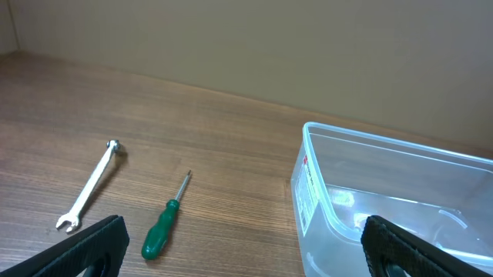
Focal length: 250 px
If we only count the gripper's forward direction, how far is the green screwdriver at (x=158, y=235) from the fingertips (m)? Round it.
0.11 metres from the fingertips.

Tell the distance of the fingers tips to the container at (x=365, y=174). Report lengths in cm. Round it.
My estimate: 34 centimetres.

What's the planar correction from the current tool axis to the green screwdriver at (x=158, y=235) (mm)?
You'd move 88 millimetres left and 123 millimetres down.

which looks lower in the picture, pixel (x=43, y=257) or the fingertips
In the picture, pixel (x=43, y=257) appears lower than the fingertips.

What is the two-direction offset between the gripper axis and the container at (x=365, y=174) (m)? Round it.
It's 0.18 metres right and 0.14 metres down in the gripper's frame.

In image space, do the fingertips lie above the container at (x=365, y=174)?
No.

